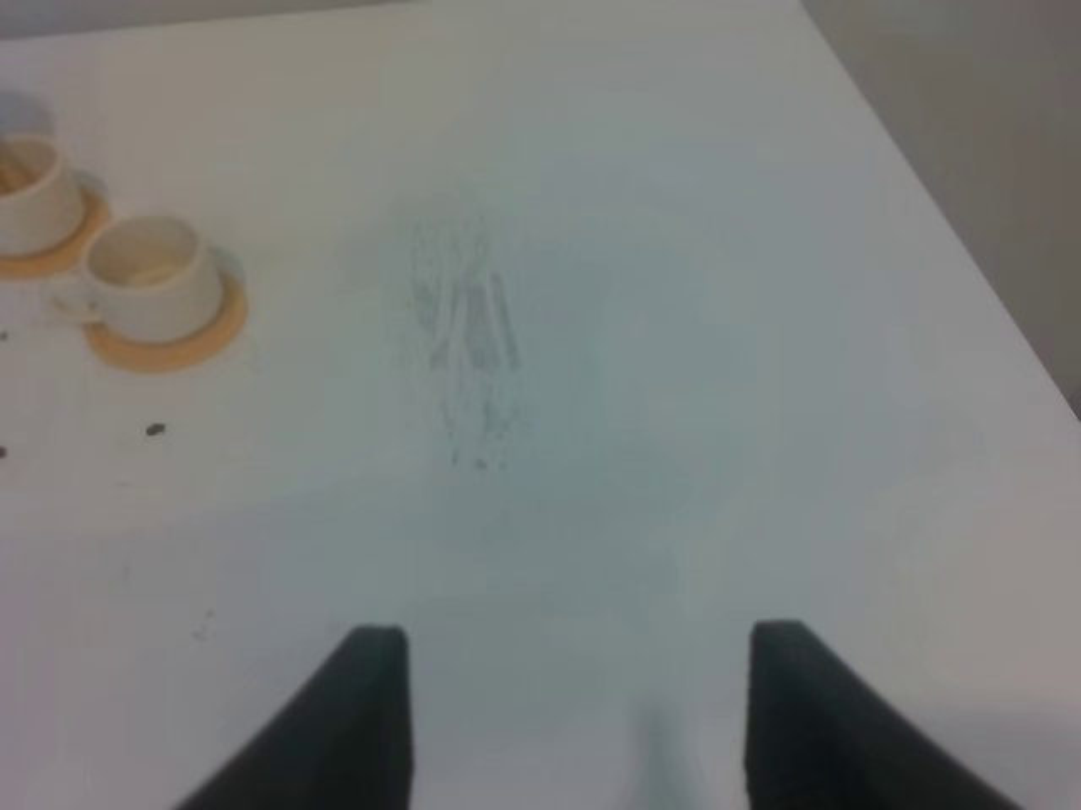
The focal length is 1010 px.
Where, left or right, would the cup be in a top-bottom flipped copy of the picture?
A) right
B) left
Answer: B
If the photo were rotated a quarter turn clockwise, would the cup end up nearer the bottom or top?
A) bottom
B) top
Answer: B
